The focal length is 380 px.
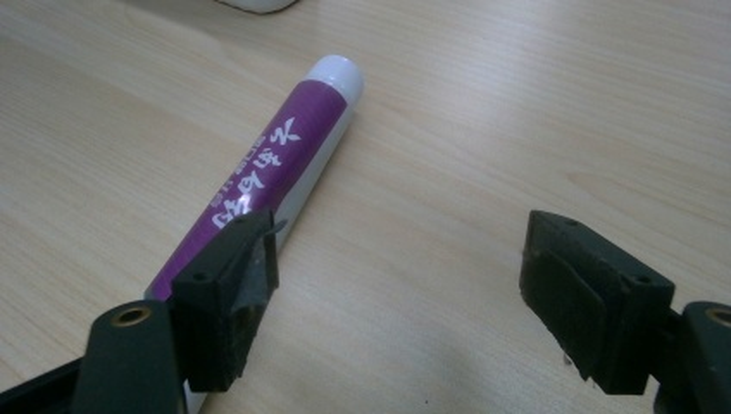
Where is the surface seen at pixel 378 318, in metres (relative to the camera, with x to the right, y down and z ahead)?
(0.005, 0.041, 0.138)

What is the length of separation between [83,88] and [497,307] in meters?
0.241

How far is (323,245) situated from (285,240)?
1.6cm

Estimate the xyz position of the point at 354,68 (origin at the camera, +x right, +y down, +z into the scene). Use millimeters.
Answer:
(-5, -66, 178)

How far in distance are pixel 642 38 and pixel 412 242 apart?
231mm

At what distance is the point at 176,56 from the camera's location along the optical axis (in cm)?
22.7

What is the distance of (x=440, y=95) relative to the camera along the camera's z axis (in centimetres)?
21.1

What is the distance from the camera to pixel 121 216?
0.527ft

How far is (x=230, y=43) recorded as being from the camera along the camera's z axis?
0.771ft

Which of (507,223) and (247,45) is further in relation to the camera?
(247,45)

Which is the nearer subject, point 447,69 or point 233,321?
point 233,321

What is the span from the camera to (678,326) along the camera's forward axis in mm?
64

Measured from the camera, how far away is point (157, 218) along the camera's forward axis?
16.1 cm

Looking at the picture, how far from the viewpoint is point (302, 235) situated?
158 millimetres

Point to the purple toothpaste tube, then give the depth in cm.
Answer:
(259, 173), 13.6 cm

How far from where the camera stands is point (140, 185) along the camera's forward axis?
0.559 feet

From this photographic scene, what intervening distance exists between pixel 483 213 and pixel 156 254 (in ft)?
0.456

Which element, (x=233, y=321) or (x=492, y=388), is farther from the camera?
(x=492, y=388)
